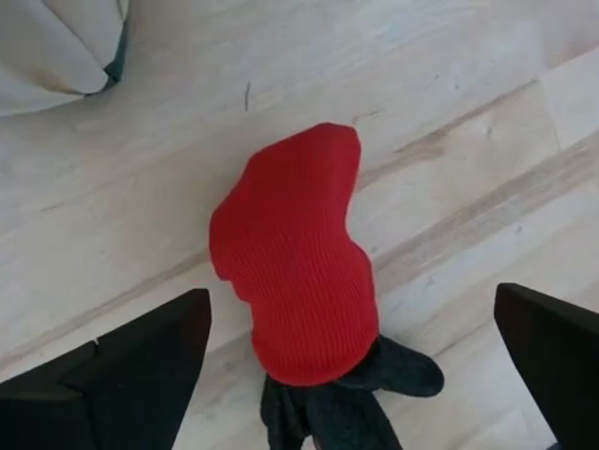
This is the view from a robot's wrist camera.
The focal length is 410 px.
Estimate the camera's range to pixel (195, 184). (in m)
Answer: 0.19
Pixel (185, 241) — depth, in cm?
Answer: 19
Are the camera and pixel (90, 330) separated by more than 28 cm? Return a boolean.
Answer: False
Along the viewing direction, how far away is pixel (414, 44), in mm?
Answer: 204
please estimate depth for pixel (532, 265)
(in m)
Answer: 0.24
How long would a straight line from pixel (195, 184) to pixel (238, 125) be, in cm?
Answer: 3
